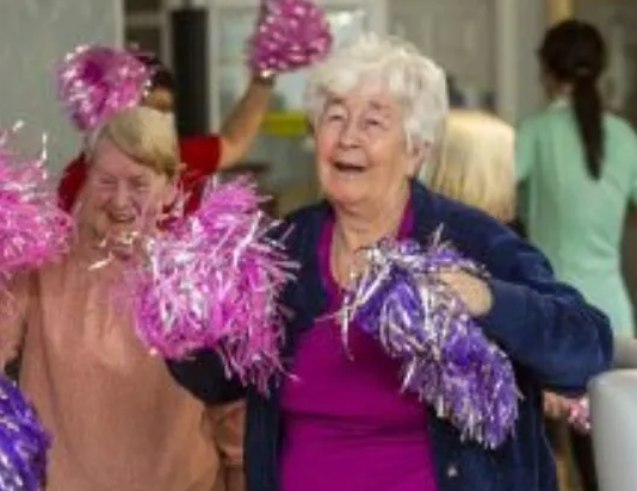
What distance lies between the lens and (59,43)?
21.2 ft

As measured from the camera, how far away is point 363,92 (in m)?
2.82

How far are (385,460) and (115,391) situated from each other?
431 mm

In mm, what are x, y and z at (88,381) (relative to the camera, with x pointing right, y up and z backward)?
(-302, -179, -3055)

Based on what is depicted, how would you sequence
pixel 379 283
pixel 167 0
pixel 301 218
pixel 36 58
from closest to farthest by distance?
pixel 379 283, pixel 301 218, pixel 36 58, pixel 167 0

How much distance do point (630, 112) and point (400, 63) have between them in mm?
6654

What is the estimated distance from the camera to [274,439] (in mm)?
2884

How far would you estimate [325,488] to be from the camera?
2.86m

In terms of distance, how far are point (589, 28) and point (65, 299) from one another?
3065mm

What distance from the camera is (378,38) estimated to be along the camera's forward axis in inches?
114

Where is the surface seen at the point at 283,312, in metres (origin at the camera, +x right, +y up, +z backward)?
(-0.04, -0.08, -2.81)

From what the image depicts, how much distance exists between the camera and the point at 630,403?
2.78 meters

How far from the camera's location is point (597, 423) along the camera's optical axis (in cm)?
283

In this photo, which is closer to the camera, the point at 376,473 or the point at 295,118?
the point at 376,473

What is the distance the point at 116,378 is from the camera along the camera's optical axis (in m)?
3.05

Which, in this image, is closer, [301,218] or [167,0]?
[301,218]

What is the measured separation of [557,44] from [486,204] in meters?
2.40

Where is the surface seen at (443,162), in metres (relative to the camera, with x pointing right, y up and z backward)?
(0.19, 0.13, -3.52)

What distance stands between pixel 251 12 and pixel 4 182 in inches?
220

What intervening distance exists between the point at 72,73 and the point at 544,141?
2.27 metres

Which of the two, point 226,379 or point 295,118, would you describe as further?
point 295,118

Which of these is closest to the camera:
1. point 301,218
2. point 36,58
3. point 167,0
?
point 301,218

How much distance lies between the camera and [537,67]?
9374 millimetres
